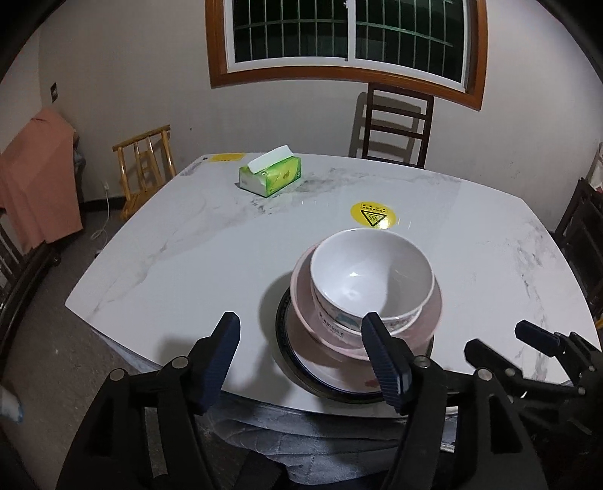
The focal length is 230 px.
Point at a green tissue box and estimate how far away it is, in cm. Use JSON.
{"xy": [283, 172], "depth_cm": 51.8}
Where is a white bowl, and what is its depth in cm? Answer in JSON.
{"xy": [363, 271], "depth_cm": 24.8}
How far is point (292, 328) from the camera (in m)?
0.244
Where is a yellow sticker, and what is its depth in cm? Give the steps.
Position in the image: (373, 215)
Endpoints: (350, 210), (396, 219)
Span in the image = sqrt((396 - 350)**2 + (219 - 210)**2) = 47 px
True span ~ 9.9 cm
Depth = focal length * true span / span in the image = 230 * 9.9 / 47 = 48.4 cm
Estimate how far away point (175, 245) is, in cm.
40.7
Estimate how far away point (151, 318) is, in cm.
29.3
